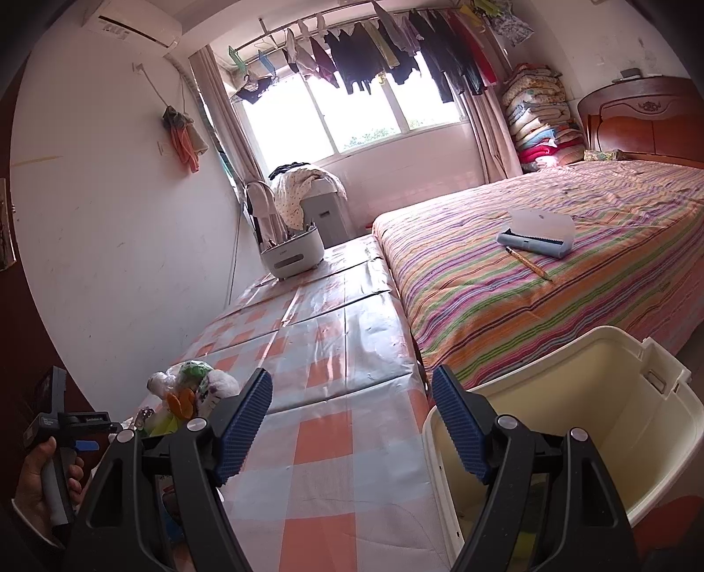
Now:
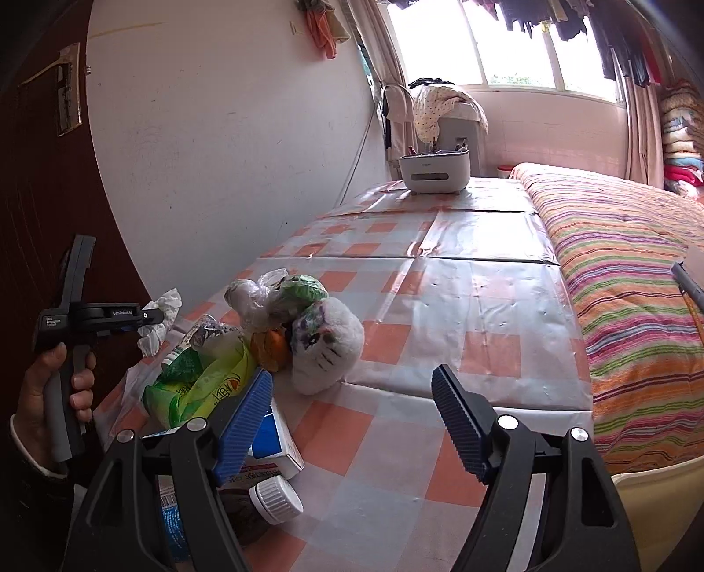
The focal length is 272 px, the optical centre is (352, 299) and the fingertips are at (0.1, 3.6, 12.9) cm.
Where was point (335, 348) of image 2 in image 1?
[217, 395]
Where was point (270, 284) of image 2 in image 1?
[175, 373]
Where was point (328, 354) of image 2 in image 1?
[215, 400]
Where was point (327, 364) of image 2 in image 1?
[215, 406]
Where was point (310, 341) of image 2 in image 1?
[204, 396]
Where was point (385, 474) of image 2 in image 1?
[266, 460]
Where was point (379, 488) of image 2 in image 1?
[265, 470]
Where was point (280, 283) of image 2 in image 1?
[180, 369]
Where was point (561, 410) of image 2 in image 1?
[383, 382]
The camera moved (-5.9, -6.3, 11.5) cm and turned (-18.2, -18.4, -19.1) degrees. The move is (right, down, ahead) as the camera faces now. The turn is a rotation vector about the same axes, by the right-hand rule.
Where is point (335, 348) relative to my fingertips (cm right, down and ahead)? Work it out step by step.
In image 1: (217, 395)
Lens distortion: too large to triangulate
Depth ~ 21.0 cm
Right of the camera = (x - centre x) * depth / focal length = (335 - 352) * 21.0 / 272 = -1.3 cm
Down from the camera = (y - centre y) * depth / focal length = (348 - 299) * 21.0 / 272 = 3.8 cm
Offset = (right, down, depth) - fingertips = (-1.3, 3.8, 21.0) - (0.1, 3.6, 12.9) = (-1.4, 0.2, 8.1) cm
Between the fingers? no
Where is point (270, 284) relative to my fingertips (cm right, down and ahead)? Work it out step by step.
In image 1: (175, 373)
Lens distortion: too large to triangulate
Depth ~ 28.9 cm
Right of the camera ~ -9.0 cm
Down from the camera ~ -1.6 cm
Offset = (right, down, depth) - fingertips = (-9.0, -1.6, 28.9) - (0.1, 3.6, 12.9) = (-9.1, -5.2, 16.0) cm
Between the fingers? no
